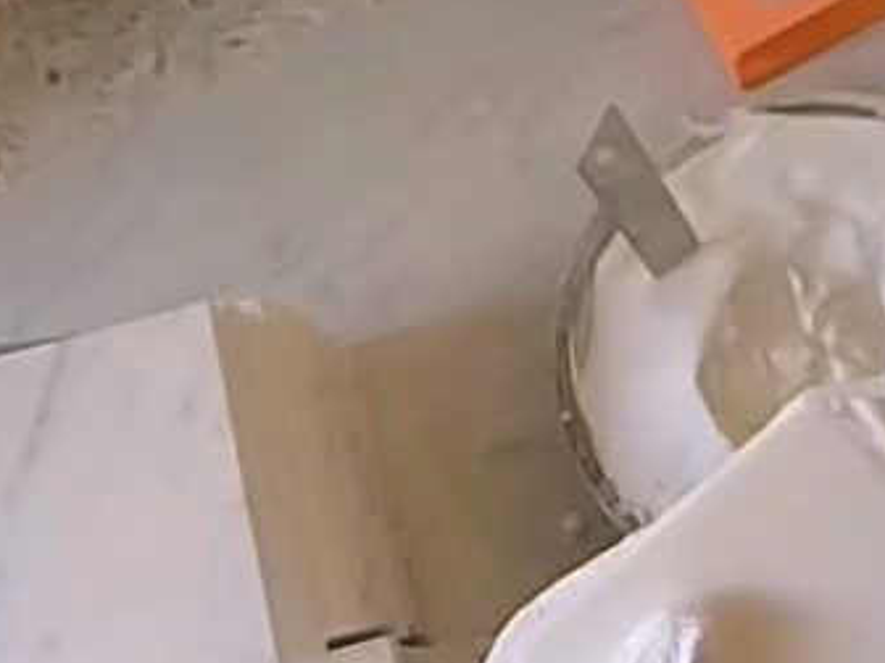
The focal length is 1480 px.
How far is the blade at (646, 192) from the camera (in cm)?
41.1
